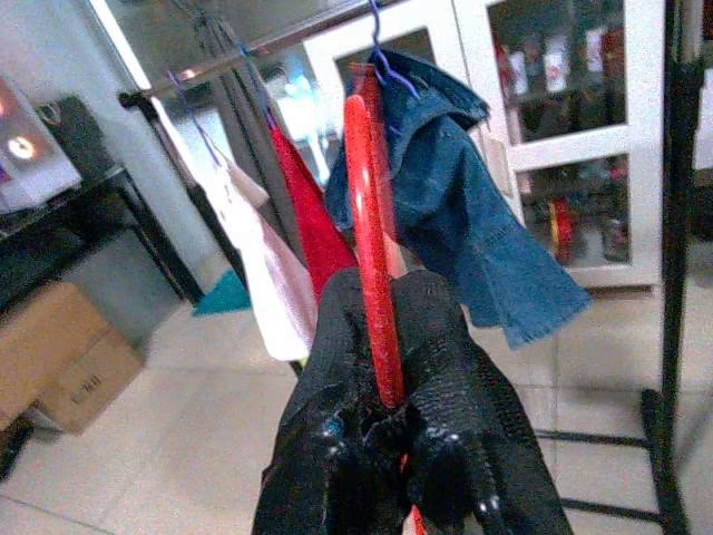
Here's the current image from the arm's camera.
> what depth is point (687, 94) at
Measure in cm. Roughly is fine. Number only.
47
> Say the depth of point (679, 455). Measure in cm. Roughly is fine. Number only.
88
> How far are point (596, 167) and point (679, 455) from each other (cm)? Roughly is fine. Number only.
63
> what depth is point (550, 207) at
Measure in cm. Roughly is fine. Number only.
115
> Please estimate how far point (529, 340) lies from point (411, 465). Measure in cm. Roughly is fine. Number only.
48
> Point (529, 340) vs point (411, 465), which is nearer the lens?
point (411, 465)
